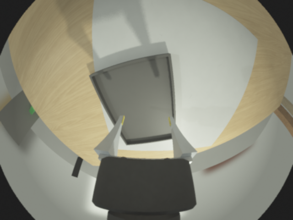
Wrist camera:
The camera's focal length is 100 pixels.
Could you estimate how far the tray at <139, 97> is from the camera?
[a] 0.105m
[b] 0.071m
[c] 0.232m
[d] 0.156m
[d]

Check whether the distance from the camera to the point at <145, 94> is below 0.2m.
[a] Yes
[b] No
[a]

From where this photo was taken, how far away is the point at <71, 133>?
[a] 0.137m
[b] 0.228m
[b]

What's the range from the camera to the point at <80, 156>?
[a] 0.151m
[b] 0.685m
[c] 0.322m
[c]

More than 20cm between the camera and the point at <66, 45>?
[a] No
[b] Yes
[a]

